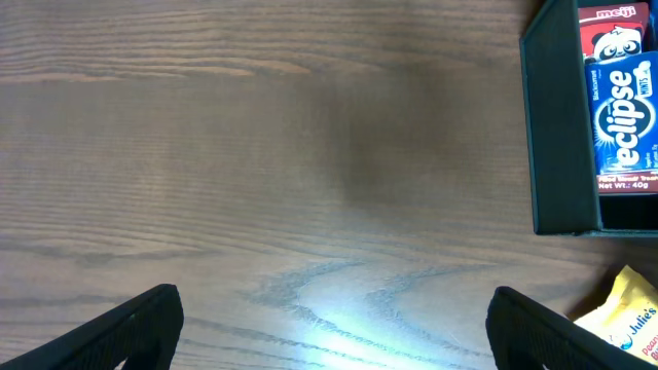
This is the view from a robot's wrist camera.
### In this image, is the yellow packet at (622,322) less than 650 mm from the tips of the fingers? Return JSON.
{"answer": true}

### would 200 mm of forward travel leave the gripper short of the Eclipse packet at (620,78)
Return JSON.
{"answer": false}

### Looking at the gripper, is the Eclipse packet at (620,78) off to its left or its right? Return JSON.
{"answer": "right"}

